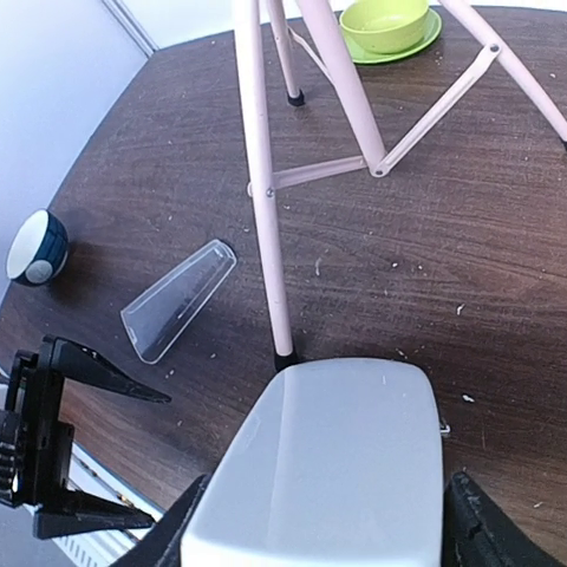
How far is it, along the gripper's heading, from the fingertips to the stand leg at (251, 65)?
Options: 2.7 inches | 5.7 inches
5.7 inches

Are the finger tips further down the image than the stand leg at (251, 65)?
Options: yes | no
yes

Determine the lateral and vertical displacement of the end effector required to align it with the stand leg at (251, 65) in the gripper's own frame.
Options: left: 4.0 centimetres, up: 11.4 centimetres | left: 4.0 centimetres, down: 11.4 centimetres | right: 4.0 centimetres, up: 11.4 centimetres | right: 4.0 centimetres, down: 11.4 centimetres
left: 4.0 centimetres, up: 11.4 centimetres

